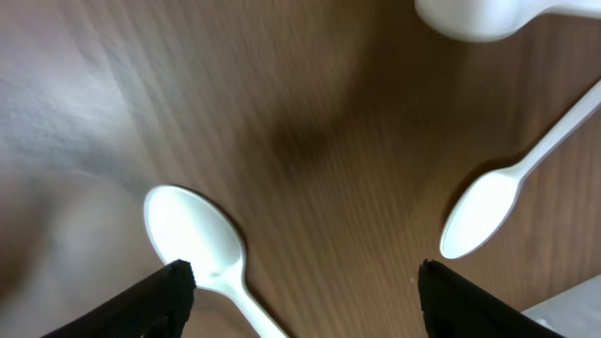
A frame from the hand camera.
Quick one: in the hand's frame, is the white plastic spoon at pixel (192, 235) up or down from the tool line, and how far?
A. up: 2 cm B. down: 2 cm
B. down: 2 cm
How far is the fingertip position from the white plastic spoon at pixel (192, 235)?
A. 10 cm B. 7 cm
B. 7 cm
